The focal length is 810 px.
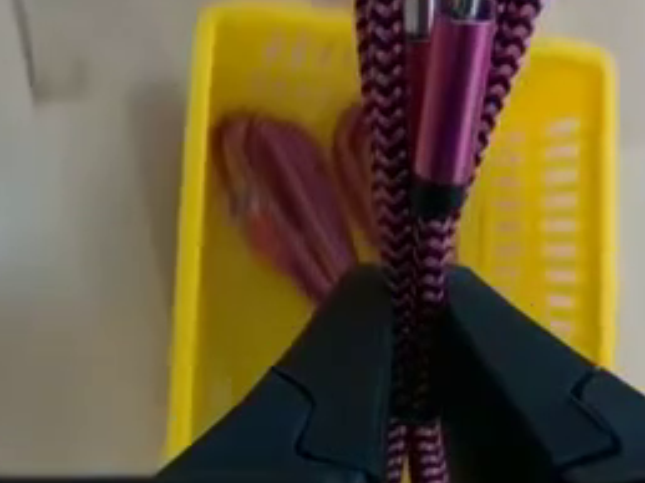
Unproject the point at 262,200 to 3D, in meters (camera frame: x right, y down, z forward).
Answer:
(-0.016, -0.011, 0.220)

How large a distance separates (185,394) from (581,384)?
0.416ft

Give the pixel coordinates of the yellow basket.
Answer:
[207, 103]

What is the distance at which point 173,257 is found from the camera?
0.24m

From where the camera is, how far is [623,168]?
0.28 meters

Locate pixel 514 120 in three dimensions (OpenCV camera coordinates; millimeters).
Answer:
(56, -35, 231)

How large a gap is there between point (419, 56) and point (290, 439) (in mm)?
42

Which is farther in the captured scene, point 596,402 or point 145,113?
point 145,113

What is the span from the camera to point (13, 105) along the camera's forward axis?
0.759 ft

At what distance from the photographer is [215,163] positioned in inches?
8.56

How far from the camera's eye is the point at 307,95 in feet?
0.72

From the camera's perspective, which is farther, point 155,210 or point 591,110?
point 155,210

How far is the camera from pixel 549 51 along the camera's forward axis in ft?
0.70

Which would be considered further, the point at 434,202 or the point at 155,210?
the point at 155,210

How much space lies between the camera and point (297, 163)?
22.0 cm

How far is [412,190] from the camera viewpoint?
3.46 inches

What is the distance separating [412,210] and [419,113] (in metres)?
0.01
